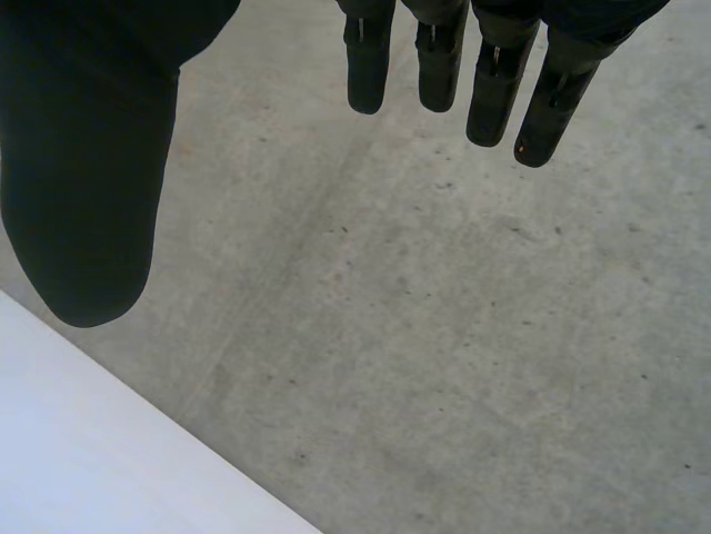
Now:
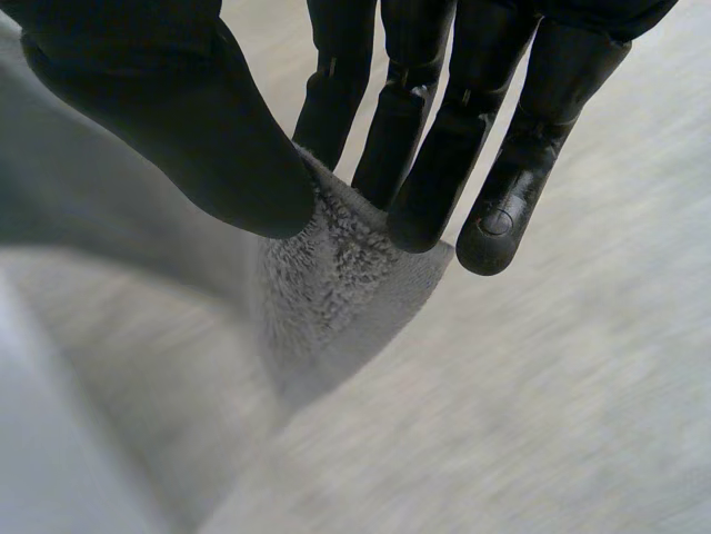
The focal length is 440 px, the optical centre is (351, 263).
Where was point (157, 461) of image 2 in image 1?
[294, 486]
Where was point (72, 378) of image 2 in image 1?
[206, 442]
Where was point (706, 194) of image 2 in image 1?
[673, 133]
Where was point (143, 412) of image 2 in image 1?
[270, 451]
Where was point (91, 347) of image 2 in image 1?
[212, 413]
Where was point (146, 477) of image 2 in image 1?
[289, 501]
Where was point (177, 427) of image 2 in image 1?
[301, 456]
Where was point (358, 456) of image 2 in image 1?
[451, 436]
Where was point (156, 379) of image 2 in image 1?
[271, 423]
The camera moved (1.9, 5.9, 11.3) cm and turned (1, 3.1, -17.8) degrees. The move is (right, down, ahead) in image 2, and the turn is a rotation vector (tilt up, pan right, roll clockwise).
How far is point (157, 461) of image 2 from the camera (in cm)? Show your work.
Same point in image 1: (294, 486)
Lens distortion: small
Corrected for the turn = (294, 486) rotated by (-1, -3.1, 17.8) degrees = (201, 466)
Shift in x = 201 - 157 = 44 px
Pixels from centre = 201 - 351 = -150 px
Depth = (focal length * move right - pixels from centre * move ahead) / shift = (440 * 1.9 - (-150) * 11.3) / 44 = (836 - (-1695)) / 44 = 2531 / 44 = 57.5 cm
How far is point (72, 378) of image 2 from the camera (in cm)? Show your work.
Same point in image 1: (206, 442)
Lens distortion: small
Corrected for the turn = (206, 442) rotated by (-1, -3.1, 17.8) degrees = (128, 397)
Shift in x = 128 - 72 = 56 px
Pixels from centre = 128 - 351 = -223 px
Depth = (focal length * move right - pixels from centre * move ahead) / shift = (440 * 1.9 - (-223) * 11.3) / 56 = (836 - (-2519.9)) / 56 = 3355.9 / 56 = 59.9 cm
